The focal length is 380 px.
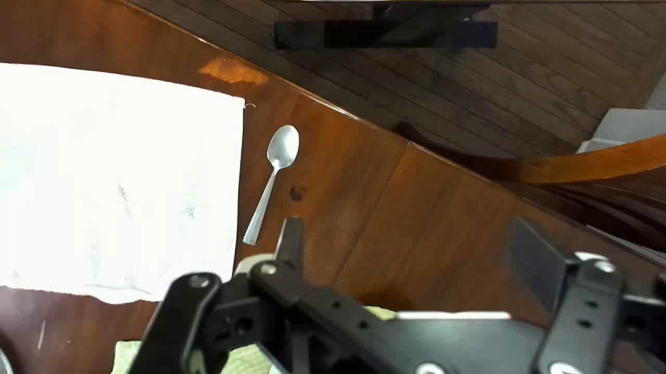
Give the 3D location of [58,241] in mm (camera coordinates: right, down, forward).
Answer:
(-340, 64, 469)

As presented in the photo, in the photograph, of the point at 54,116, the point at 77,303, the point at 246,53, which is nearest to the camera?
the point at 54,116

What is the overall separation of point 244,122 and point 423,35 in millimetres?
852

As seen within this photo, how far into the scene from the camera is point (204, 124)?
0.445 m

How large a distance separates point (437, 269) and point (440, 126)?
839 millimetres

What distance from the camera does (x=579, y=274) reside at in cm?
11.3

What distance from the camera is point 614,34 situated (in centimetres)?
121.3

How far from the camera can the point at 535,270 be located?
5.50 inches

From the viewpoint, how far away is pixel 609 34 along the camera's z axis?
121.2cm

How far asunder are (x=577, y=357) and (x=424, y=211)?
42.2cm

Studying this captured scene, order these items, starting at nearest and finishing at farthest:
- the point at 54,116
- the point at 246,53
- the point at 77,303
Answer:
the point at 54,116 < the point at 77,303 < the point at 246,53

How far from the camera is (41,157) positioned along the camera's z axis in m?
0.441

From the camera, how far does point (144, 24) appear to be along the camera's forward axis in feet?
1.377

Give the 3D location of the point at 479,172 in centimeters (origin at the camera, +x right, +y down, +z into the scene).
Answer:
(22.2, -2.6, 58.6)

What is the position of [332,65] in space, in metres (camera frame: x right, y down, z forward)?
(-0.010, -0.390, 1.200)

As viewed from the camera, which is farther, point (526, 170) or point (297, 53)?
point (297, 53)

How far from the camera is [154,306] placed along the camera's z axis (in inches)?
19.58

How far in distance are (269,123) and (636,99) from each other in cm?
136.8

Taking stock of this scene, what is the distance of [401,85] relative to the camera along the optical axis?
1.225 meters

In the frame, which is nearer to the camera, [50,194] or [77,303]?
[50,194]

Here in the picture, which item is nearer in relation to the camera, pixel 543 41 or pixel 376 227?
pixel 376 227

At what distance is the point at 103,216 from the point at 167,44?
0.723 feet

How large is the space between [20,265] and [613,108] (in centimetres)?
158.1
